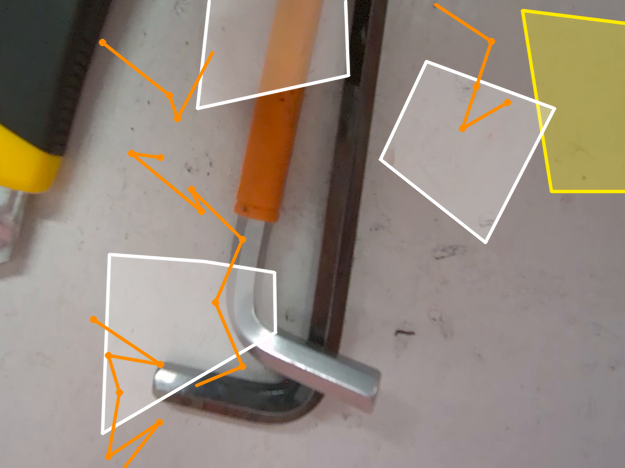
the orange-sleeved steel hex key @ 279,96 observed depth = 10.3 centimeters
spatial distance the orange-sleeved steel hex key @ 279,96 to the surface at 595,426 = 10.9 centimeters
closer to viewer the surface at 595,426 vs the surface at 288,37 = the surface at 288,37
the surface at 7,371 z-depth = 11.5 centimeters
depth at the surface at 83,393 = 11.7 centimeters
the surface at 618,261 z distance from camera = 12.0 centimeters
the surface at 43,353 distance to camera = 11.5 centimeters
